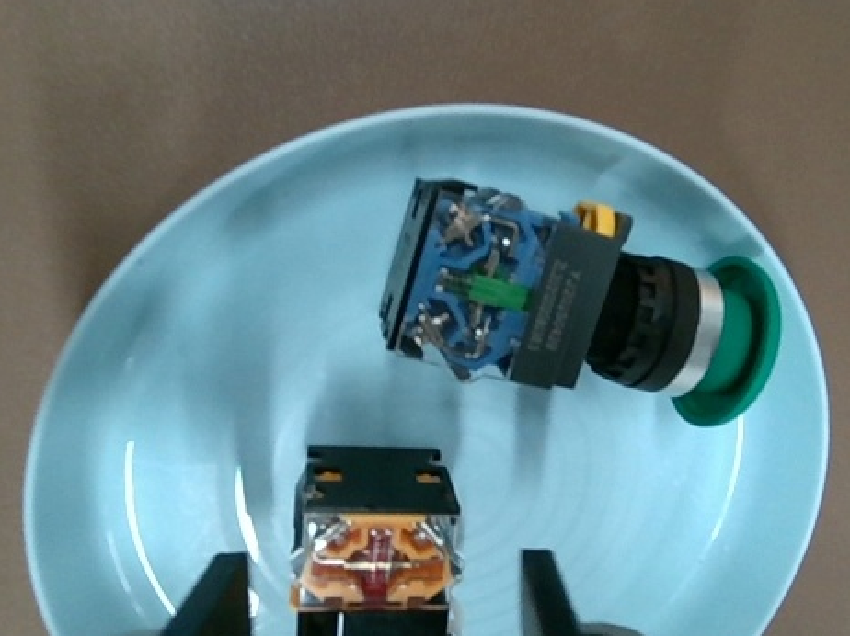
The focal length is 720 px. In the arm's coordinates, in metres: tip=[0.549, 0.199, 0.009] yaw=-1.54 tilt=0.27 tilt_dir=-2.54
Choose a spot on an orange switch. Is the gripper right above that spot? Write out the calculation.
Orange switch: pixel (374, 572)
Going straight down, the gripper lands at: (386, 584)
Offset right in the picture ≈ -0.003 m
Offset up in the picture ≈ 0.011 m
Picture right, in the arm's axes = (cos(yaw), sin(yaw)) = (cos(-1.54), sin(-1.54)) = (0.031, -1.000)
Picture up, in the arm's axes = (-sin(yaw), cos(yaw)) = (1.000, 0.031)
Move = offset right * picture right + offset up * picture up = -0.003 * (0.031, -1.000) + 0.011 * (1.000, 0.031) = (0.011, 0.003) m
New position = tip + move = (0.549, 0.199) + (0.011, 0.003) = (0.560, 0.202) m
Length of the move = sqrt(0.011^2 + 0.003^2) = 0.011 m
Lined up (within 0.02 m)? 0.011 < 0.02, so yes
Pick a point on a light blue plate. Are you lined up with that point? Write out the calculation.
Light blue plate: pixel (188, 383)
Going straight down, the gripper lands at: (386, 584)
Offset right in the picture ≈ -0.041 m
Offset up in the picture ≈ 0.047 m
Picture right, in the arm's axes = (cos(yaw), sin(yaw)) = (cos(-1.54), sin(-1.54)) = (0.031, -1.000)
Picture up, in the arm's axes = (-sin(yaw), cos(yaw)) = (1.000, 0.031)
Move = offset right * picture right + offset up * picture up = -0.041 * (0.031, -1.000) + 0.047 * (1.000, 0.031) = (0.046, 0.042) m
New position = tip + move = (0.549, 0.199) + (0.046, 0.042) = (0.595, 0.241) m
Length of the move = sqrt(0.046^2 + 0.042^2) = 0.062 m
Lined up (within 0.02 m)? 0.062 >= 0.02, so no
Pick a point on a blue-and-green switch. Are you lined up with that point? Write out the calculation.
Blue-and-green switch: pixel (543, 300)
Going straight down, the gripper lands at: (386, 584)
Offset right in the picture ≈ 0.031 m
Offset up in the picture ≈ 0.070 m
Picture right, in the arm's axes = (cos(yaw), sin(yaw)) = (cos(-1.54), sin(-1.54)) = (0.031, -1.000)
Picture up, in the arm's axes = (-sin(yaw), cos(yaw)) = (1.000, 0.031)
Move = offset right * picture right + offset up * picture up = 0.031 * (0.031, -1.000) + 0.070 * (1.000, 0.031) = (0.071, -0.029) m
New position = tip + move = (0.549, 0.199) + (0.071, -0.029) = (0.620, 0.170) m
Length of the move = sqrt(0.071^2 + (-0.029)^2) = 0.077 m
Lined up (within 0.02 m)? 0.077 >= 0.02, so no
